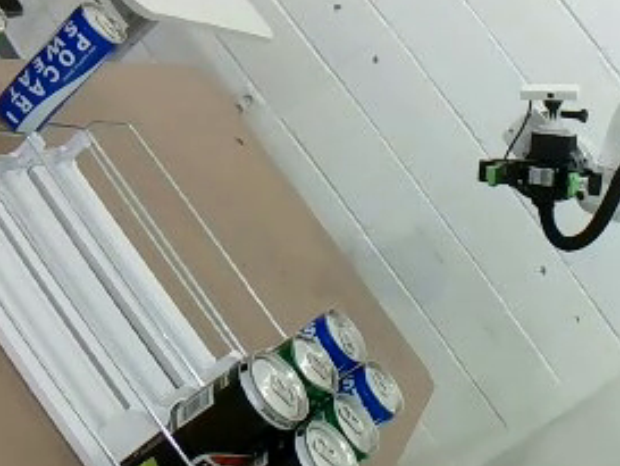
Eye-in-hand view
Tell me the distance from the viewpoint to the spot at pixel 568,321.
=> 196.8 cm.
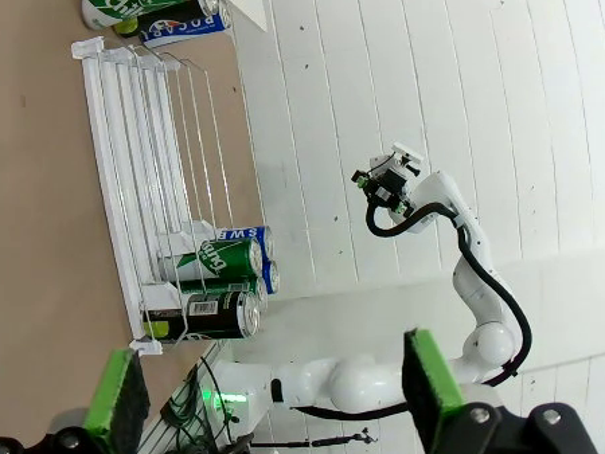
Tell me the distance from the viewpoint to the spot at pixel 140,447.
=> 78.5 cm.
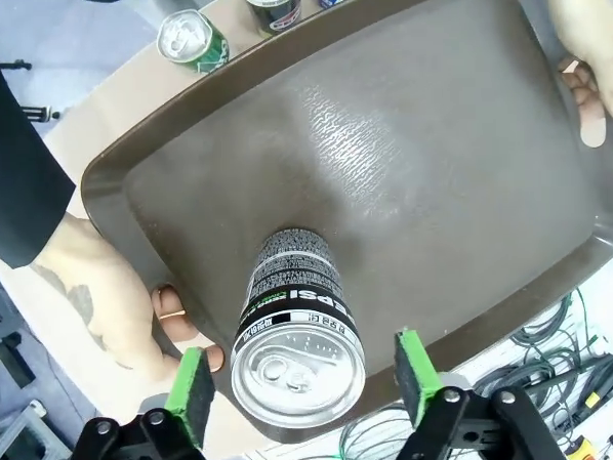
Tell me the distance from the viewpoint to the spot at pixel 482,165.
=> 27.0 cm.
